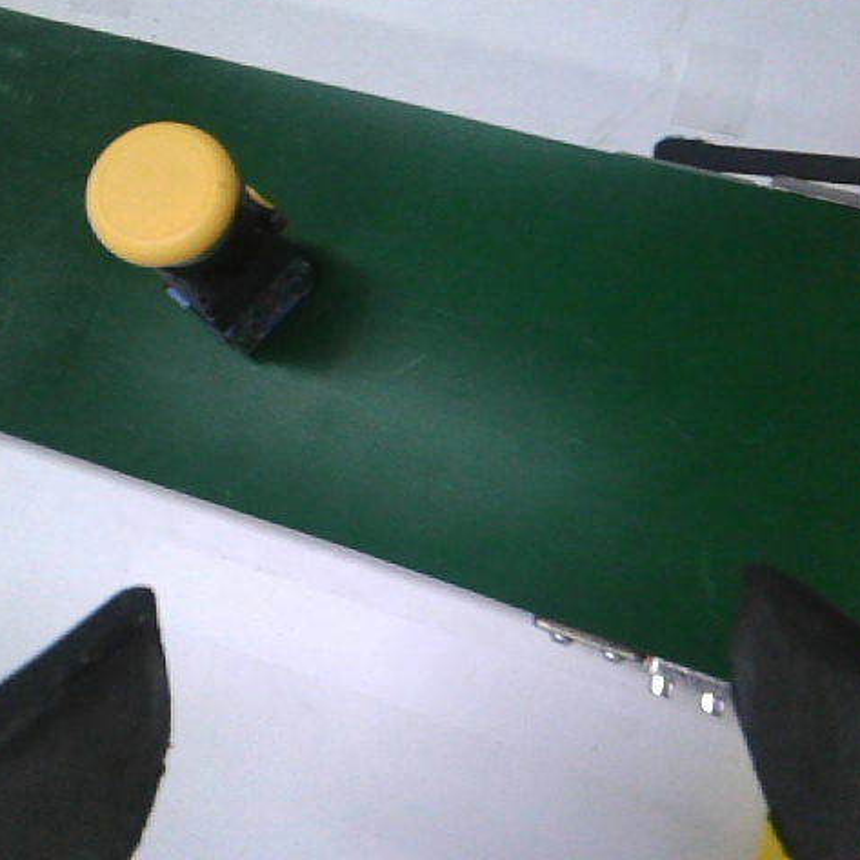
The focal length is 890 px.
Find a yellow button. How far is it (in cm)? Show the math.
Location: (162, 186)
Edge pixels: (86, 194), (239, 194)
Apparent size = 239 − 86 = 153 px
Real size ≈ 3.5 cm
Distance = focal length × real size / apparent size = 890 × 3.5 / 153 = 20.4 cm
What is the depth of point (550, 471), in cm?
27.3
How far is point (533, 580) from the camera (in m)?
0.265
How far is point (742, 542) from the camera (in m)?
0.262
